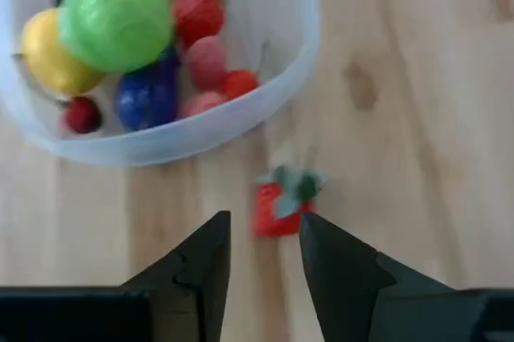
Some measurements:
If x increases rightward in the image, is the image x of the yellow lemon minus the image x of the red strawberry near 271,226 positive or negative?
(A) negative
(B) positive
A
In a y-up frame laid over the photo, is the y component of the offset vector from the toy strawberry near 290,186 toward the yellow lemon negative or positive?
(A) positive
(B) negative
A
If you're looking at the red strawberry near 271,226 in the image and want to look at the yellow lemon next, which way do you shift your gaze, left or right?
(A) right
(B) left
B
